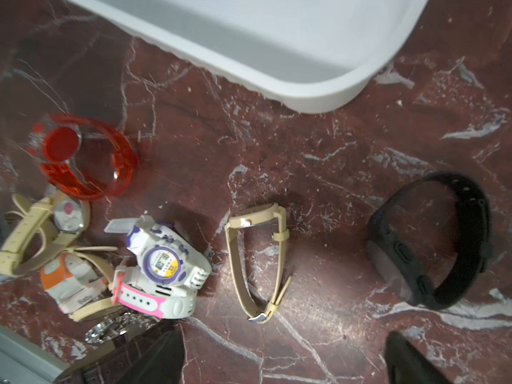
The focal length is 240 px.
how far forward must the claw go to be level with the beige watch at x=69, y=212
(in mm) 128mm
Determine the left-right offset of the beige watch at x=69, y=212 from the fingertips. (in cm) Left 19.0cm
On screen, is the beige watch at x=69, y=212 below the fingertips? No
